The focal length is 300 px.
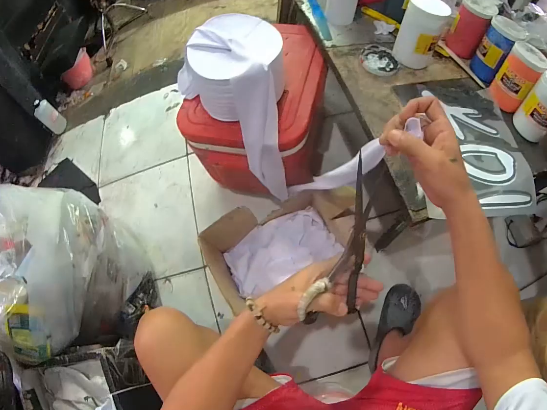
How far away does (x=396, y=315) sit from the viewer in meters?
0.70

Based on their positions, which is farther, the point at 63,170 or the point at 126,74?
the point at 126,74

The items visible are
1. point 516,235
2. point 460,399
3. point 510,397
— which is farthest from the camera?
point 516,235

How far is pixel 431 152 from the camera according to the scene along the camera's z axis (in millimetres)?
272

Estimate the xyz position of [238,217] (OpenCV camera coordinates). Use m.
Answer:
(-0.078, 0.026, 0.662)

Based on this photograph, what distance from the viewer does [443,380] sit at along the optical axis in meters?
0.35

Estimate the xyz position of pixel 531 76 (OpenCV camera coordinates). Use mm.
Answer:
(514, -280, 408)

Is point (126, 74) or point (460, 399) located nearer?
point (460, 399)

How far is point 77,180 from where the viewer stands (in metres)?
1.02

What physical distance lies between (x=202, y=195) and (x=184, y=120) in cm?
34.1

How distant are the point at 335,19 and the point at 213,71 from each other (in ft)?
1.18

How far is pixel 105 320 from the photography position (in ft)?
2.20

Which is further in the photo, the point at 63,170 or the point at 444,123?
the point at 63,170

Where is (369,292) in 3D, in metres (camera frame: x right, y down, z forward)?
(0.138, 0.128, 0.411)

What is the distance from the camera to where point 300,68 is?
0.71 meters

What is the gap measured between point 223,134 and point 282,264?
330mm

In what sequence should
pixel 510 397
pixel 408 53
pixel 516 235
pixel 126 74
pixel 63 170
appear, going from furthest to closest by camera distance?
1. pixel 126 74
2. pixel 63 170
3. pixel 516 235
4. pixel 408 53
5. pixel 510 397

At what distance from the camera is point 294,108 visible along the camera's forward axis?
658 millimetres

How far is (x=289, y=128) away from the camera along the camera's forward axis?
0.64 metres

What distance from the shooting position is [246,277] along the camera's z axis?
28.58 inches

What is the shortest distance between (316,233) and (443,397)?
50.0cm

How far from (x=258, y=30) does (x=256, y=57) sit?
0.316 feet

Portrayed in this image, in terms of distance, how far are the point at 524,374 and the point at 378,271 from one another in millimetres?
589
